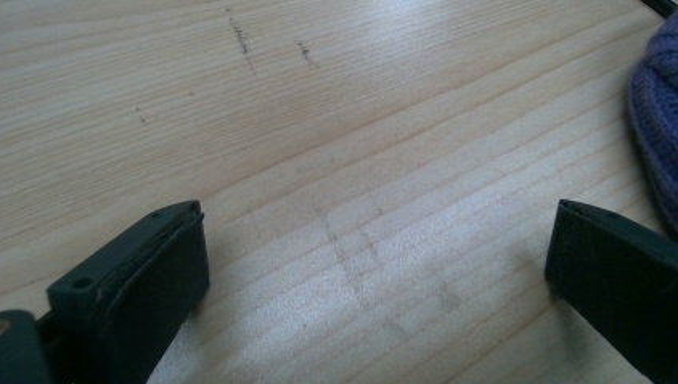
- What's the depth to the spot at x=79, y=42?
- 13.9 centimeters, roughly.
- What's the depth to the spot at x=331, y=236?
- 10.3 centimeters, roughly.
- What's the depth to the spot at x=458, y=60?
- 13.4 centimeters, roughly.
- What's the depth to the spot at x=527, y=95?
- 12.6 centimeters, roughly.
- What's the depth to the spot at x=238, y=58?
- 13.5 centimeters, roughly.
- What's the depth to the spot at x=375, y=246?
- 10.2 centimeters, roughly.
